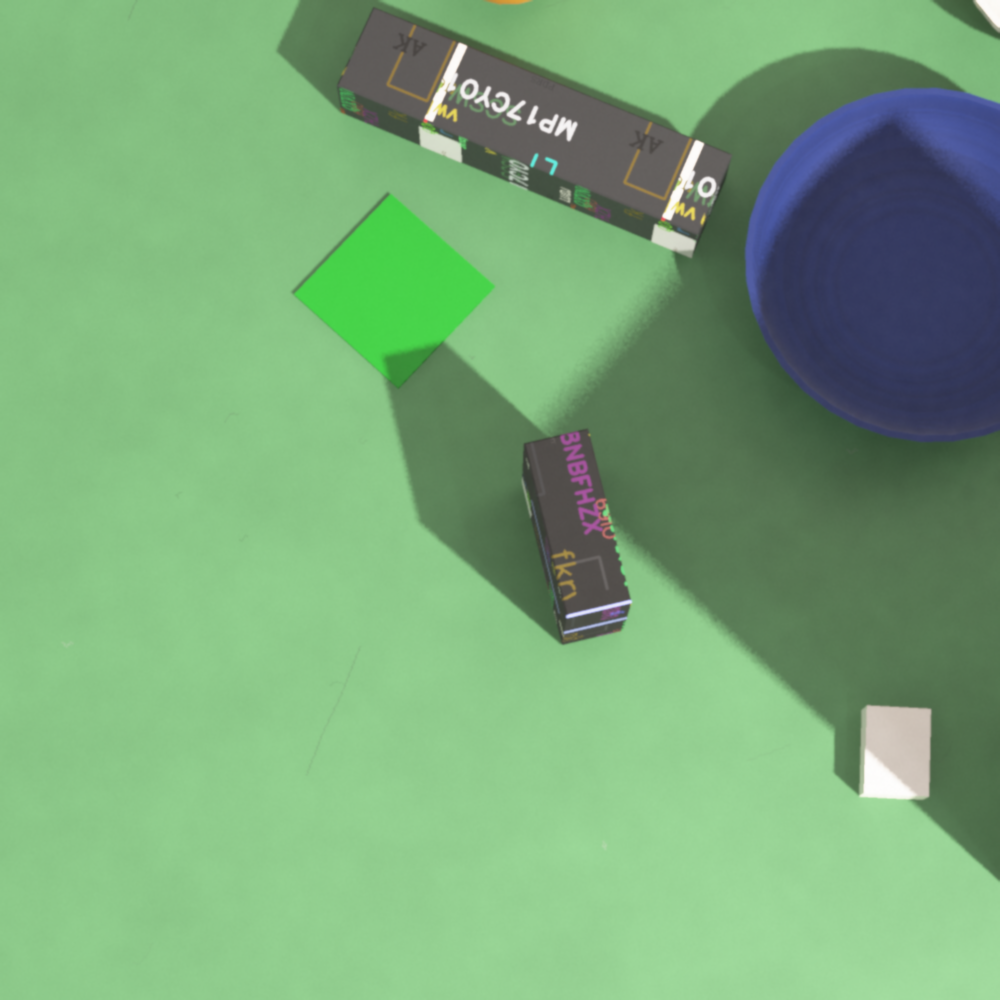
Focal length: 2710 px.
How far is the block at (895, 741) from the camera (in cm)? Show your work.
Real size ≈ 4.0 cm
Edge pixels: (894, 797), (896, 707)
Apparent size = √((896 − 894)² + (797 − 707)²) = 90 px
Depth = focal length × real size / apparent size = 2710 × 4.0 / 90 = 120.4 cm
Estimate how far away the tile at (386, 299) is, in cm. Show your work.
Real size ≈ 6.6 cm
Edge pixels: (348, 342), (441, 238)
Apparent size = √((441 − 348)² + (342 − 238)²) = 140 px
Depth = focal length × real size / apparent size = 2710 × 6.6 / 140 = 127.8 cm
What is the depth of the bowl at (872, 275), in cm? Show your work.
Real size ≈ 15.6 cm
Edge pixels: (872, 95), (872, 430)
Apparent size = 430 − 95 = 335 px
Depth = focal length × real size / apparent size = 2710 × 15.6 / 335 = 126.2 cm
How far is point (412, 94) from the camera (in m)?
1.237
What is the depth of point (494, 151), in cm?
123.3
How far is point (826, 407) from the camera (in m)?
1.204
